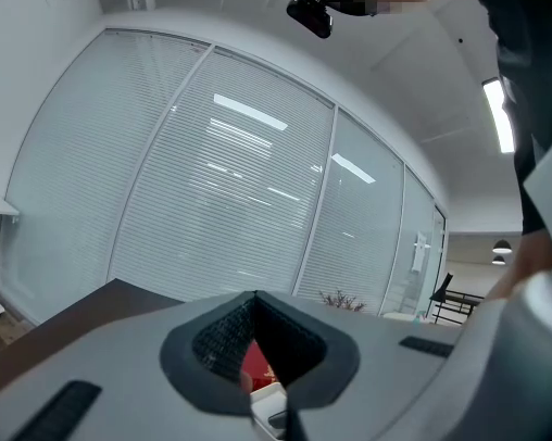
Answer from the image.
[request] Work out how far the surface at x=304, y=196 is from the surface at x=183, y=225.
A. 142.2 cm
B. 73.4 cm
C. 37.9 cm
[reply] B
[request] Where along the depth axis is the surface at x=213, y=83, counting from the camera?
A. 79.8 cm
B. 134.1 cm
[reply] A
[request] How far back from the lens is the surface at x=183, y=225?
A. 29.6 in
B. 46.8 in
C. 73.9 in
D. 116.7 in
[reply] A
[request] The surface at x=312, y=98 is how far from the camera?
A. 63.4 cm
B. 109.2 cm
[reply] B
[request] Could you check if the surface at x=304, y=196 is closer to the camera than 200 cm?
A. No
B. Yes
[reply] B
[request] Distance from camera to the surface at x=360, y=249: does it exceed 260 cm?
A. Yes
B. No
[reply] B
